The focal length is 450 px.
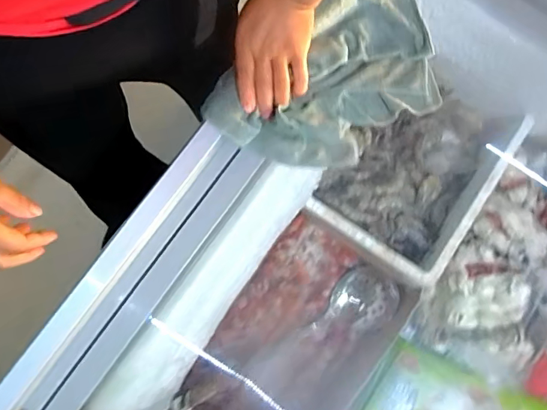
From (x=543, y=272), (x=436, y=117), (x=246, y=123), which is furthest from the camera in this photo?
(x=436, y=117)

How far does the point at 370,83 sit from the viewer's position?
52.2 cm

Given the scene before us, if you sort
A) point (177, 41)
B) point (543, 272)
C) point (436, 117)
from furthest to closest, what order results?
point (436, 117), point (543, 272), point (177, 41)

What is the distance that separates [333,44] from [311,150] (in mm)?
126

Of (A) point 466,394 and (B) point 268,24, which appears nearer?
(B) point 268,24

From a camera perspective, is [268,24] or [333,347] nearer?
[268,24]

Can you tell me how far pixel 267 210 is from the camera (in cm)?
61.7

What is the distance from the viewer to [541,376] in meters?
0.756

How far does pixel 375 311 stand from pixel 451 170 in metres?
0.307

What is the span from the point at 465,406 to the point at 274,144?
0.555 m

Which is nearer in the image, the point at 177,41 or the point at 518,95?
the point at 177,41

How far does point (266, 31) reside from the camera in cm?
47.1

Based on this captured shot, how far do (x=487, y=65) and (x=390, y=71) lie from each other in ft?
1.066

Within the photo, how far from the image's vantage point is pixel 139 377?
57.6cm

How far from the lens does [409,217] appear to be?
82.0 centimetres

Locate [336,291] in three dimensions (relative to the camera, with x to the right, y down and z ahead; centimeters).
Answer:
(11.8, 15.5, 84.2)

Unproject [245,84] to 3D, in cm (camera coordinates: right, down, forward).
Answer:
(-3.0, -13.4, 48.8)

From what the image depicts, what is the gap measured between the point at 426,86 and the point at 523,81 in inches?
12.99

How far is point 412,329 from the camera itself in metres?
0.870

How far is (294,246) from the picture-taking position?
824mm

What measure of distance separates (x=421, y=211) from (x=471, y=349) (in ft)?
0.801

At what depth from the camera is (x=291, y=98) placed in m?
0.507

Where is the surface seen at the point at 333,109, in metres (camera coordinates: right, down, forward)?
(0.071, -0.114, 0.520)
